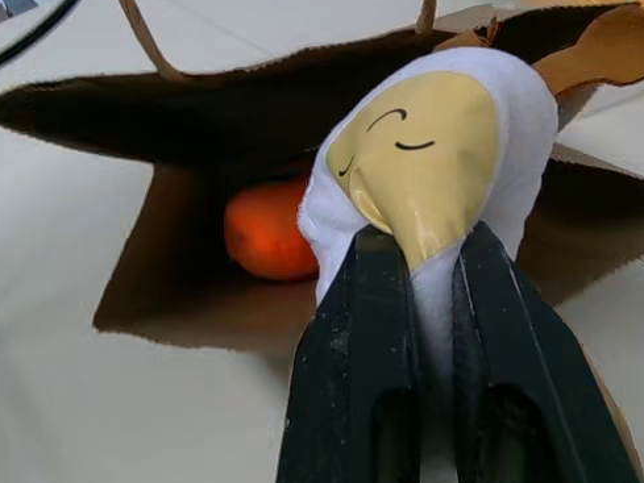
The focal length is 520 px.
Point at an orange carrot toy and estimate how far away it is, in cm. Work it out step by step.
Location: (266, 233)
Edge pixels: (262, 184), (274, 279)
Size in pixels = √((274 − 262)² + (279 − 184)²) = 96 px
Actual size ≈ 4.4 cm
Distance from the camera = focal length × actual size ÷ size in pixels = 520 × 4.4 ÷ 96 = 23.8 cm
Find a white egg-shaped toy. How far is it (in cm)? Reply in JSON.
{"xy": [432, 169], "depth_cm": 8.0}
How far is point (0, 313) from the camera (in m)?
0.301
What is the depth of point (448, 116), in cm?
8.7
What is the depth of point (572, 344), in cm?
6.3
